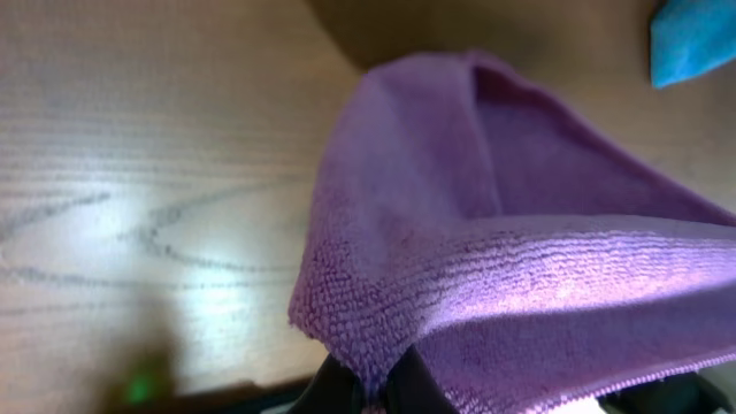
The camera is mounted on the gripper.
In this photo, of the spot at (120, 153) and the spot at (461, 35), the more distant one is the spot at (461, 35).
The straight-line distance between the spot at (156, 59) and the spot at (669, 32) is 17.3 inches.
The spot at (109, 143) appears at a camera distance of 8.8 inches.
